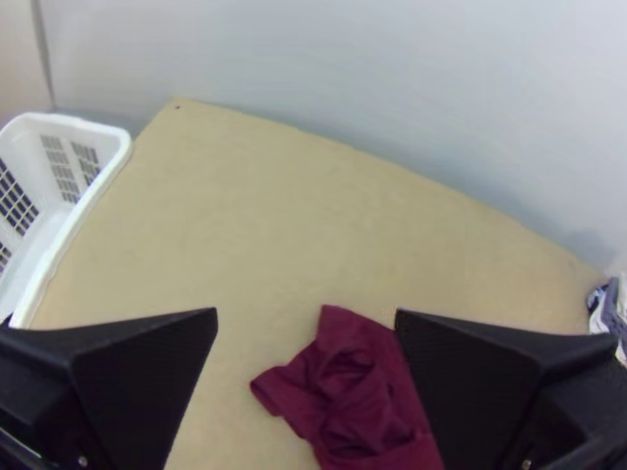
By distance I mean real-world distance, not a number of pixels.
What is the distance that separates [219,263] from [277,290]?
72mm

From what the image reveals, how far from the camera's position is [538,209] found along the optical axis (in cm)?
52.3

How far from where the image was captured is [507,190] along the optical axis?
19.98 inches

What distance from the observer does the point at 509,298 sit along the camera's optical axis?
0.401 metres

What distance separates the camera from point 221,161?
401 mm

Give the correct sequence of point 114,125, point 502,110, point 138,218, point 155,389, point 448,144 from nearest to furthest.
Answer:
point 155,389 < point 138,218 < point 502,110 < point 448,144 < point 114,125

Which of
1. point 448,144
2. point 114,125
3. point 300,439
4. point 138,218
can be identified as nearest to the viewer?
point 300,439

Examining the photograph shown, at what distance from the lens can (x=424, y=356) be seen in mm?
85

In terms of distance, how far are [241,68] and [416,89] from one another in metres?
0.270

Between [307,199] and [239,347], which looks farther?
[307,199]

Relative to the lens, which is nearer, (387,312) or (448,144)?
(387,312)

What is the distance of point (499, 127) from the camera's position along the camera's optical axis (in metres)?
0.410

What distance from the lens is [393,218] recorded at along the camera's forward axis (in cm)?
42.0

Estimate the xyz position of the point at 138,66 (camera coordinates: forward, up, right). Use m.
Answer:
(0.403, 0.301, -0.307)

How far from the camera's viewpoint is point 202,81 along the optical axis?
42.9 centimetres

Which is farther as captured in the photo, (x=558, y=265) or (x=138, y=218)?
(x=558, y=265)

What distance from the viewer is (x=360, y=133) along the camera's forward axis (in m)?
0.480

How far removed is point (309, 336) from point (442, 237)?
0.847 ft

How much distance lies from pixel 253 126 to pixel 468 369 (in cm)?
46.3

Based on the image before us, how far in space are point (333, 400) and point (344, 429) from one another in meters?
0.031

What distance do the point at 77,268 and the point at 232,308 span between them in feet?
0.640

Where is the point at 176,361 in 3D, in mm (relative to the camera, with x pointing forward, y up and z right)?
(73, -36, -39)

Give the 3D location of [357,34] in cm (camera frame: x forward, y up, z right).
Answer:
(34.3, 27.6, 6.2)
